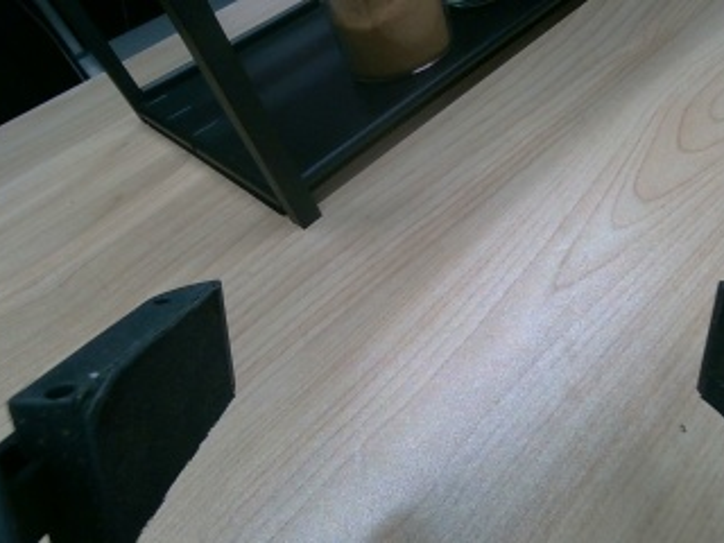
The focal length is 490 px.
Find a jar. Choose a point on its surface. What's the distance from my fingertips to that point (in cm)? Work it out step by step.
Where the fingertips would meet: pixel (458, 300), depth ≈ 11.2 cm
Jar: pixel (392, 30), depth ≈ 21.8 cm
Forward = object depth - fingertip depth = 21.8 - 11.2 = 10.6 cm
Right of the fingertips ≈ -1.9 cm
Down from the fingertips ≈ -11.4 cm
Total distance = √(forward² + right² + down²) = √(10.6² + (-1.9)² + (-11.4)²) = 15.7 cm
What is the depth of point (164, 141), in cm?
27.0
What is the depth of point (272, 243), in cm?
18.6
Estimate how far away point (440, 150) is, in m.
0.201
